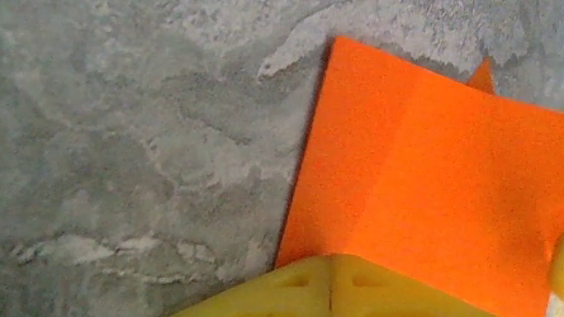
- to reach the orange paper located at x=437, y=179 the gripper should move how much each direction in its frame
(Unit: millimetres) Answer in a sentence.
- The orange paper located at x=437, y=179 is 27 mm to the right, 3 mm up and 30 mm forward.
